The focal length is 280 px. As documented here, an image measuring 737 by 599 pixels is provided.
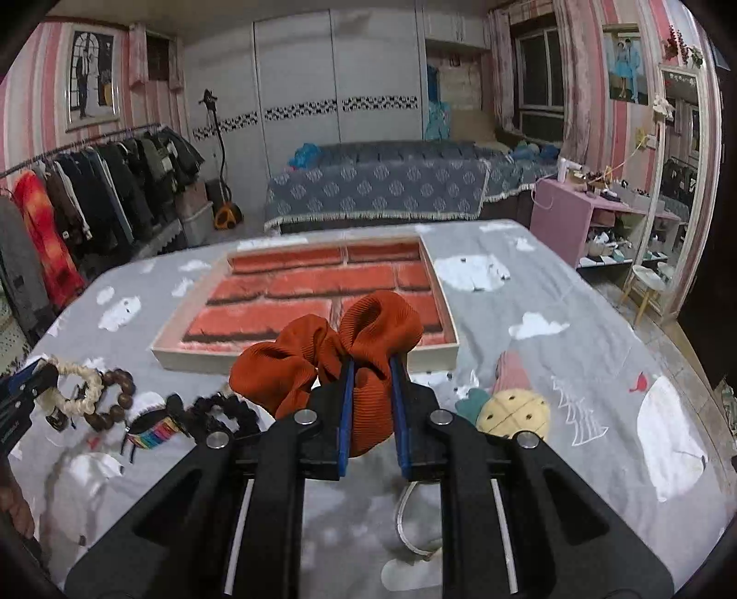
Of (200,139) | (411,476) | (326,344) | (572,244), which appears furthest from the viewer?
(200,139)

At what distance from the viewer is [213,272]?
40.7cm

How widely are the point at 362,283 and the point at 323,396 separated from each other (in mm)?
300

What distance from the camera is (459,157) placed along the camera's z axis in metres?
2.312

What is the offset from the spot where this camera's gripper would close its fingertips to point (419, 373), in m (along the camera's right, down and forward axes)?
(0.046, 0.037, 0.122)

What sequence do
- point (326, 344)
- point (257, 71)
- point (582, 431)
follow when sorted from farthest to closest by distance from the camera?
point (257, 71) → point (582, 431) → point (326, 344)

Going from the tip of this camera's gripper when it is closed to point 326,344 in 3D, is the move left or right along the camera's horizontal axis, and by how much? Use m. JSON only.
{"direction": "left", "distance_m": 0.021}

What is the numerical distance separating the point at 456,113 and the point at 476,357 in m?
3.665

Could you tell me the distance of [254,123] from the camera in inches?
109.81

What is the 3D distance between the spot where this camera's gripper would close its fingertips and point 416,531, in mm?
121

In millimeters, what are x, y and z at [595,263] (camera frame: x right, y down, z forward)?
(1414, -186, 1347)

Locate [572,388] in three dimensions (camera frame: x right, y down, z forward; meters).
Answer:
(0.191, 0.089, 0.205)

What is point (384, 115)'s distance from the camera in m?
2.922

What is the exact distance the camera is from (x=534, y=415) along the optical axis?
0.157 meters

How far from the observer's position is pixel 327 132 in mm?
2993

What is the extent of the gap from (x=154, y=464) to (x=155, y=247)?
2.314 metres

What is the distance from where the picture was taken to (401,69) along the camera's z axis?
2.589 m

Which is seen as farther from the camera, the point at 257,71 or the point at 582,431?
the point at 257,71

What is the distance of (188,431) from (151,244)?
2.288m

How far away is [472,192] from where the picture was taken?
1528 mm

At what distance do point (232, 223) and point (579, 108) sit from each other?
11.694ft

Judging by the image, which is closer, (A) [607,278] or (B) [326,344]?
(B) [326,344]

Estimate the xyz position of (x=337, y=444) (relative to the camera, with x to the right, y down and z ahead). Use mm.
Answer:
(-8, 39, 66)

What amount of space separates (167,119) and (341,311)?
3.633 meters

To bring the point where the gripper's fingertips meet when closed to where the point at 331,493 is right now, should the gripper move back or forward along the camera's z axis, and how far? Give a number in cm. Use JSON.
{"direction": "forward", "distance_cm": 3.3}

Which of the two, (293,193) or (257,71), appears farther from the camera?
(257,71)

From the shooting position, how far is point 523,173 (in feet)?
4.871
